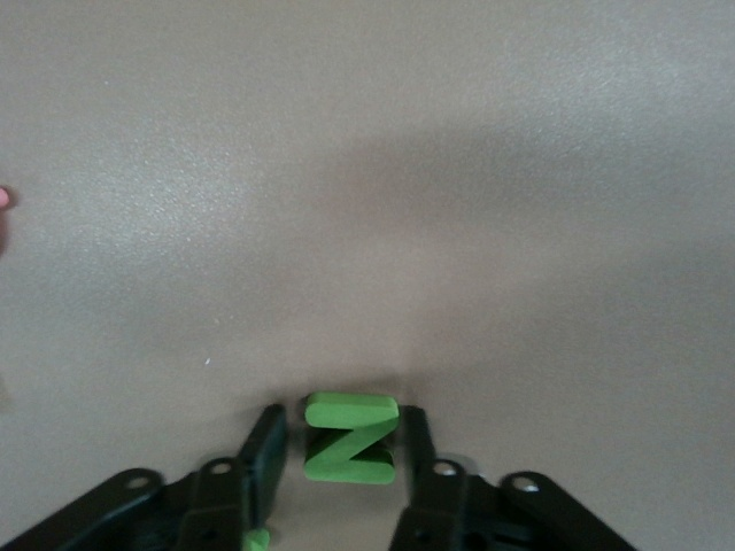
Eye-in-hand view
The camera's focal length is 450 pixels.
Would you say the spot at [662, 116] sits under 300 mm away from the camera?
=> yes
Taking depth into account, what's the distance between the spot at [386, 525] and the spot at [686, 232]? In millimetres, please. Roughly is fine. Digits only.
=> 147
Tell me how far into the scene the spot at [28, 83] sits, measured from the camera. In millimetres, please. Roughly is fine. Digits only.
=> 135
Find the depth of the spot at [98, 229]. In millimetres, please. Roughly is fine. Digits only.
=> 144
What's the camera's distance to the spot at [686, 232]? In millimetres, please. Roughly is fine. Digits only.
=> 144
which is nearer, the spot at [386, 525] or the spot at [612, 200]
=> spot at [612, 200]
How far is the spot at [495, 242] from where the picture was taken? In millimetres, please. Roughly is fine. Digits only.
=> 144
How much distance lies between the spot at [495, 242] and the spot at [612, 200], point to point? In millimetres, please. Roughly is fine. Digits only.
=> 39
